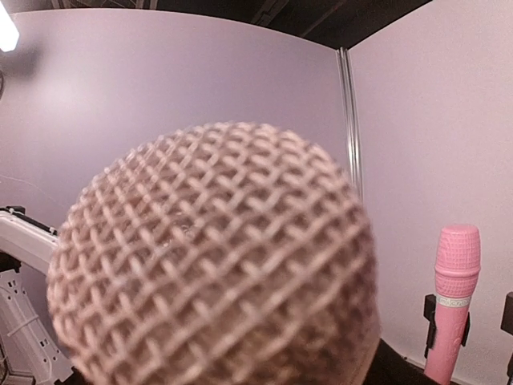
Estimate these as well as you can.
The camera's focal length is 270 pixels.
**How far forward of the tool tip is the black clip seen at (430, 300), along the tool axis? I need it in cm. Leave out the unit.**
11.4

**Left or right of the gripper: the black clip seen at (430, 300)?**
right

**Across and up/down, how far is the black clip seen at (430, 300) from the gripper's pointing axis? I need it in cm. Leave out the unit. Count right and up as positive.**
[18.6, -12.3]

